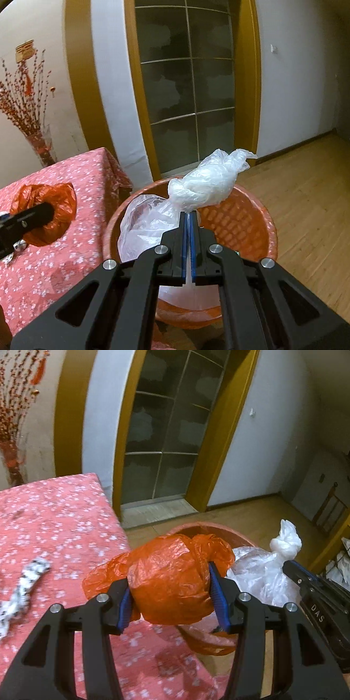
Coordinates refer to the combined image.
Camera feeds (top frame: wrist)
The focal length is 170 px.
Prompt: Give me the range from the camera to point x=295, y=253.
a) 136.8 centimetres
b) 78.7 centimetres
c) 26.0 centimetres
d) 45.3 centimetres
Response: b

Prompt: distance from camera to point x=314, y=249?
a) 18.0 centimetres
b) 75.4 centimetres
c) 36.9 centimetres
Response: b

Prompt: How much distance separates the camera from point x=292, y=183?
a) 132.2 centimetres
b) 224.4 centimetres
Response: a

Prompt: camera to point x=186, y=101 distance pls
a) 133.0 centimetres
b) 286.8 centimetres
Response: a

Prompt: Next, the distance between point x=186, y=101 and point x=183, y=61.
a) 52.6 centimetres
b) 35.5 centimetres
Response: b

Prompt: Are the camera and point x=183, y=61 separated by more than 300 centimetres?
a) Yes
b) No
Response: b

